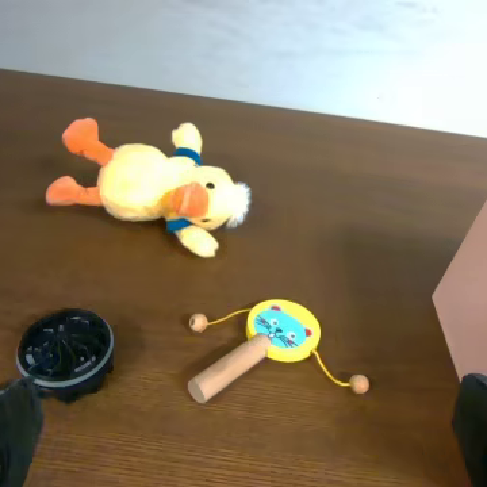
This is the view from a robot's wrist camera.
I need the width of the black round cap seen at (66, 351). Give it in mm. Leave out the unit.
53
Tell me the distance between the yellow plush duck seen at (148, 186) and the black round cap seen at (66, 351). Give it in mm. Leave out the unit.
142
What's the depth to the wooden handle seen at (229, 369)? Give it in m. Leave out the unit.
0.255
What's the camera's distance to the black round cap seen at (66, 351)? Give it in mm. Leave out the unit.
242
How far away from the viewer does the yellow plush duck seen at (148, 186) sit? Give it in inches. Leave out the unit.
13.2
